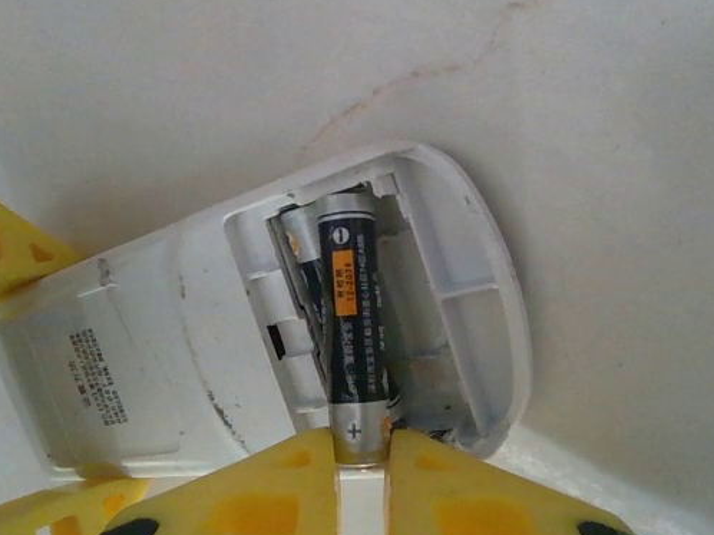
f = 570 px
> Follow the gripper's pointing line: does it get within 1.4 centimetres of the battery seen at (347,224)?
no
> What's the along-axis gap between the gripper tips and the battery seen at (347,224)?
1.8 centimetres or so.
